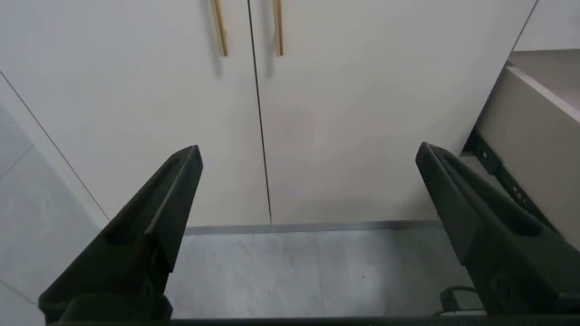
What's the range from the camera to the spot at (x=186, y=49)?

41.8cm

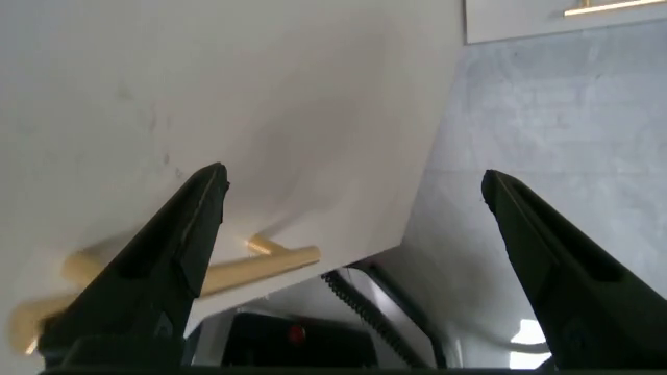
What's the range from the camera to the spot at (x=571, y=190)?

63.3cm

